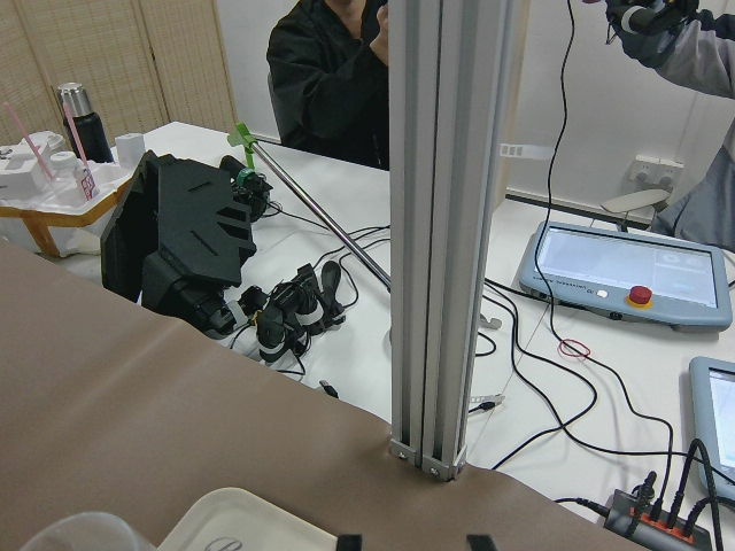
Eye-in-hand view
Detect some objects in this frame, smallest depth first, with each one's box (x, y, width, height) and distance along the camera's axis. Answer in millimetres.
- aluminum extrusion post: [389, 0, 129, 480]; 282 mm
- beige plastic tray: [158, 488, 178, 63]; 463 mm
- metal rod: [250, 142, 140, 150]; 928 mm
- black thermos bottle: [57, 83, 57, 80]; 1080 mm
- white wall socket: [628, 155, 55, 37]; 2094 mm

